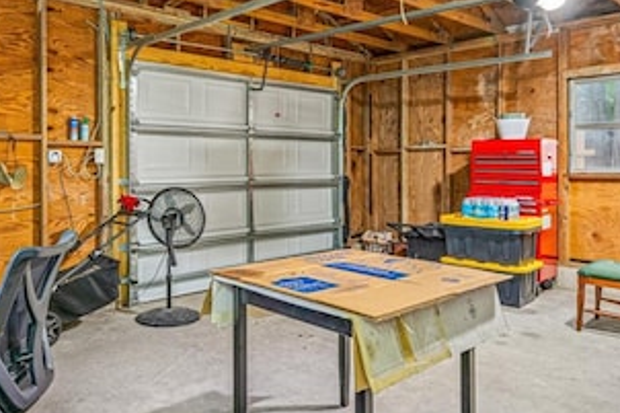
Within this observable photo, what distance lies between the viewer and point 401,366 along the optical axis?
2.00 metres

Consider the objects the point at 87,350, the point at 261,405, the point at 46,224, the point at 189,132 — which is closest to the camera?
the point at 261,405

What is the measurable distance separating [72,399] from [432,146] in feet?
17.4

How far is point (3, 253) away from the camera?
452 cm

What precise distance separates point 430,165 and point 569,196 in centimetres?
172

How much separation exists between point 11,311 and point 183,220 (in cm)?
268

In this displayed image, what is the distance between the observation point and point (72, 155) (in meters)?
4.92

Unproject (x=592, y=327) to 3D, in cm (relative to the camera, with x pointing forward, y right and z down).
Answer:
(468, 220, 93)

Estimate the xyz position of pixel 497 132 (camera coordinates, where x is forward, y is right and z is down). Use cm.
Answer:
(650, 210, -87)

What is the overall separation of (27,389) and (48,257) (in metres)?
0.54

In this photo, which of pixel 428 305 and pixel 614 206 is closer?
pixel 428 305

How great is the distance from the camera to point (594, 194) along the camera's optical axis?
5987 mm

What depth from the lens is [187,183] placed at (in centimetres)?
565

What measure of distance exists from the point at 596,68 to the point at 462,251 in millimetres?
2364

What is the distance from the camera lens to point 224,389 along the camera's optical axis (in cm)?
332

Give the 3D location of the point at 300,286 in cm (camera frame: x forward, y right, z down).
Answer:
(232, -5, 32)

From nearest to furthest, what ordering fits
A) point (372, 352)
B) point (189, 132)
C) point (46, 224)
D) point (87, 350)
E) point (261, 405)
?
point (372, 352) < point (261, 405) < point (87, 350) < point (46, 224) < point (189, 132)

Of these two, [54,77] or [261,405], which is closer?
[261,405]

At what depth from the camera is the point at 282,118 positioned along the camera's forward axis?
663 centimetres

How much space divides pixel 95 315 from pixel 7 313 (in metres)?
2.91

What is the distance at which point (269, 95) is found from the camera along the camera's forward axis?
21.1ft

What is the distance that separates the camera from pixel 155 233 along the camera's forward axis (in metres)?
4.81
